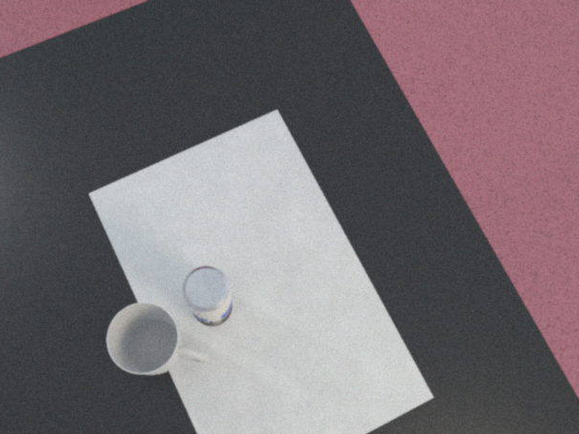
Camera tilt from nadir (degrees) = 17
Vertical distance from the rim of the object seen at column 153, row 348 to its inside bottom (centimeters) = 9.8
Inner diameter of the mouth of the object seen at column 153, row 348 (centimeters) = 8.0
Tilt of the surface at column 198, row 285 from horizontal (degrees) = 0
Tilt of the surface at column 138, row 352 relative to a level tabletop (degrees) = 0
